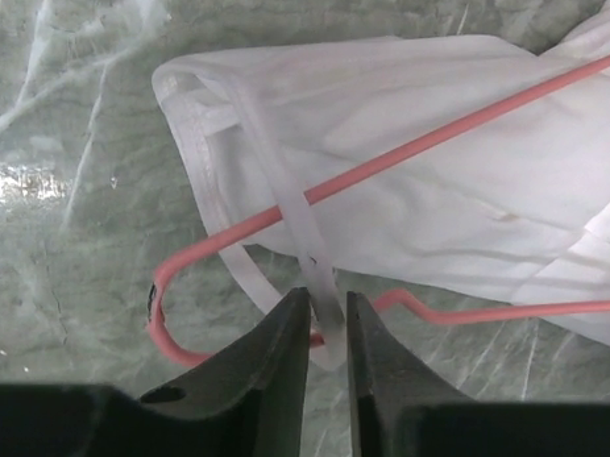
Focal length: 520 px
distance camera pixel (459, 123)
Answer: It's about 0.185 m away.
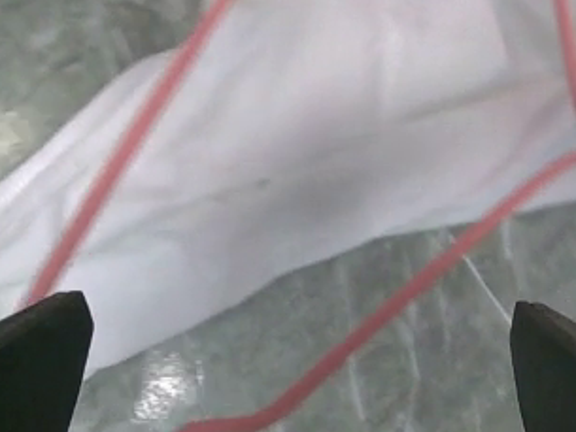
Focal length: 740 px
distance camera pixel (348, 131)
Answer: It's about 0.286 m away.
